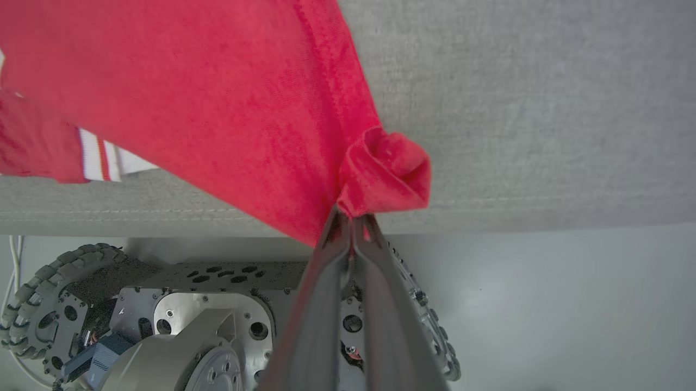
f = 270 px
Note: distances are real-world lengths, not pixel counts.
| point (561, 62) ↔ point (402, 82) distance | 2.4 inches. |
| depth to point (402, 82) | 4.2 inches. |
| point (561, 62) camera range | 3.9 inches. |
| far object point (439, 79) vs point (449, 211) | Point (449, 211). |
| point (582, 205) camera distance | 4.6 inches. |
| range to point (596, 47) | 3.8 inches. |
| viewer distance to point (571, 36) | 3.8 inches. |
